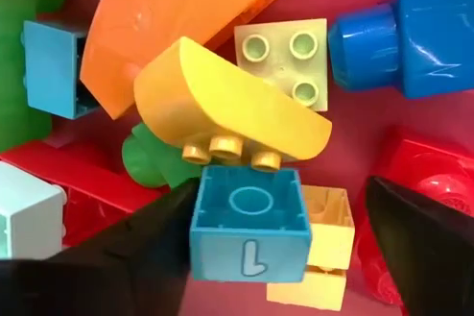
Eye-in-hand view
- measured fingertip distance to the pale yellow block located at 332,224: 0.9in
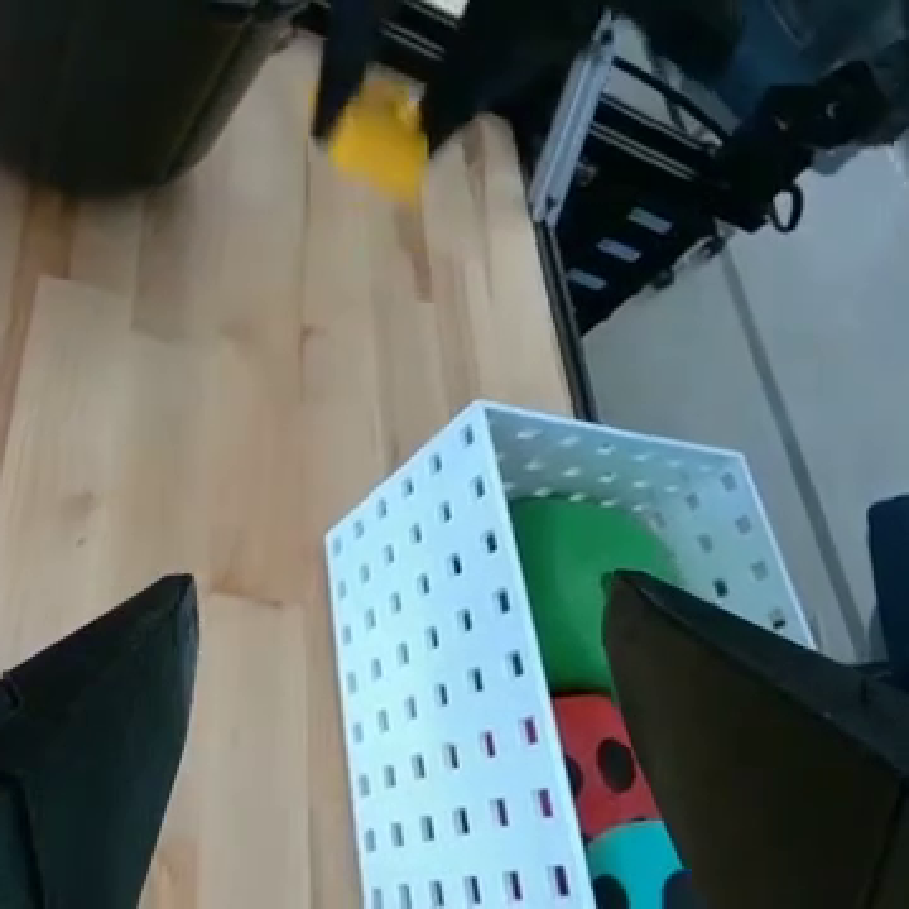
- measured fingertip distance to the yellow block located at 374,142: 8.4in
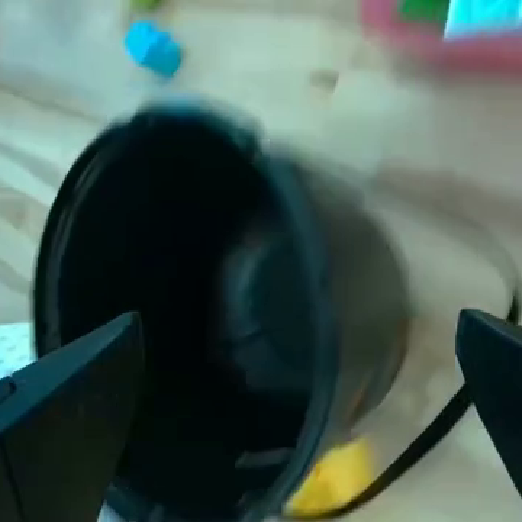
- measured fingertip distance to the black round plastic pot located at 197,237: 7.4in
